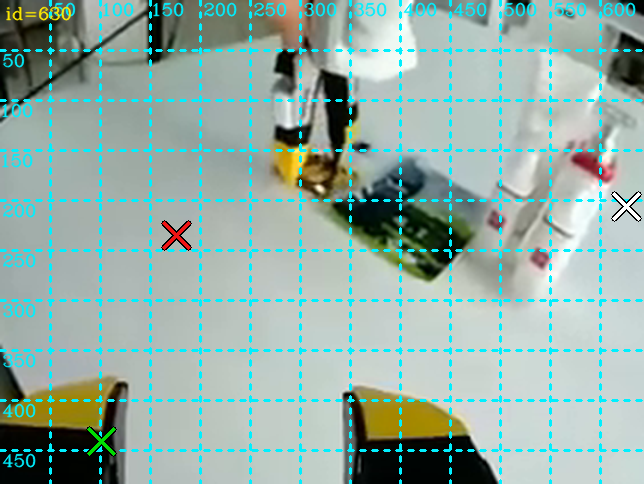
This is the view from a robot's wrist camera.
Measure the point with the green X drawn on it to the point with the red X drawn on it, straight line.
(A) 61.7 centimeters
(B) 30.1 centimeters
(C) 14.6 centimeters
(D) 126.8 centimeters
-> (B) 30.1 centimeters
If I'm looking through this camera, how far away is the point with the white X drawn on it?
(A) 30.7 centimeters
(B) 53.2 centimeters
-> (B) 53.2 centimeters
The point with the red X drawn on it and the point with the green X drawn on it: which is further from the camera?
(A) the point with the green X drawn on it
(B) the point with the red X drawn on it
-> (B) the point with the red X drawn on it
